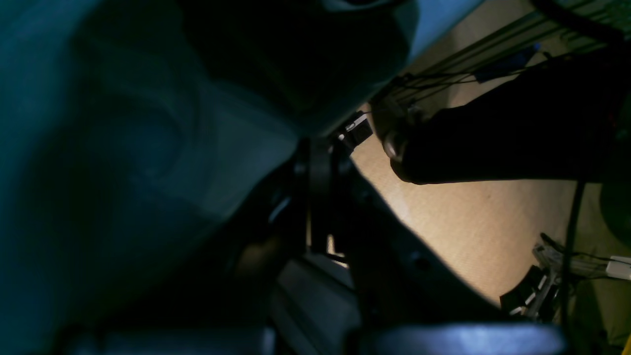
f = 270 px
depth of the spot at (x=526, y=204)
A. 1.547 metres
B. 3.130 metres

A

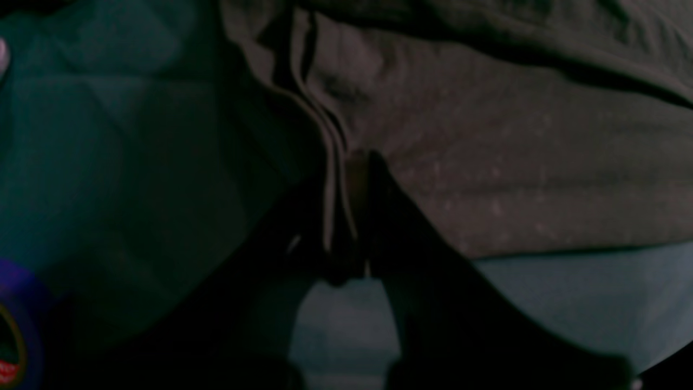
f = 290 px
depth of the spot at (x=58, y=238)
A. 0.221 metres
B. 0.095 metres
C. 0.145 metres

B

